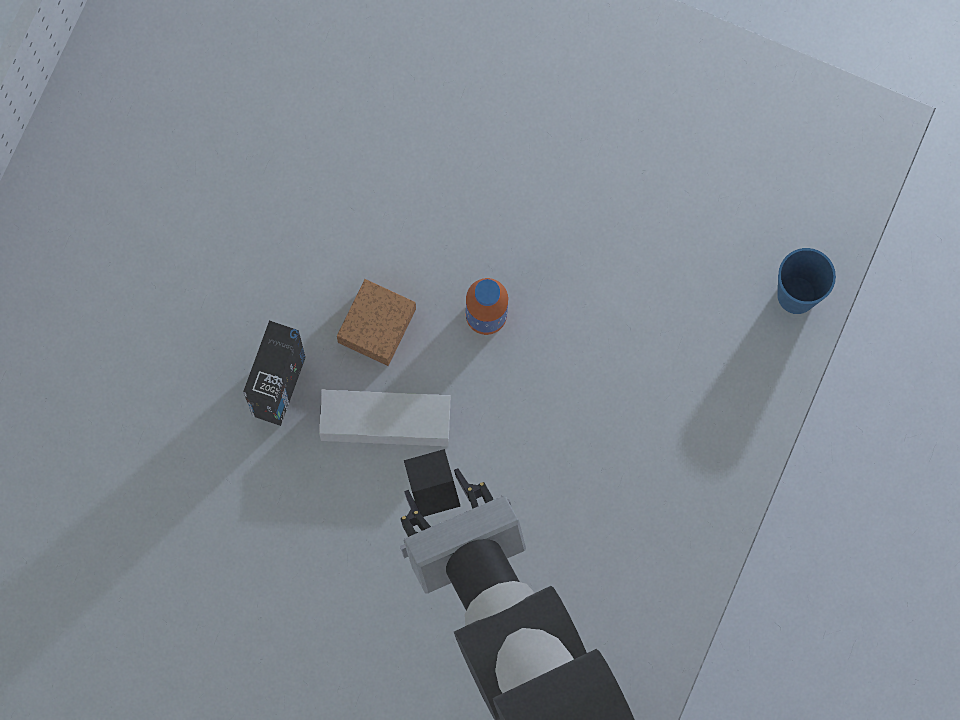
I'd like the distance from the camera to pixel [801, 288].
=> ~3.65 m
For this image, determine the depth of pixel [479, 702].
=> ~3.55 m
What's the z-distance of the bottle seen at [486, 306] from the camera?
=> ~3.53 m
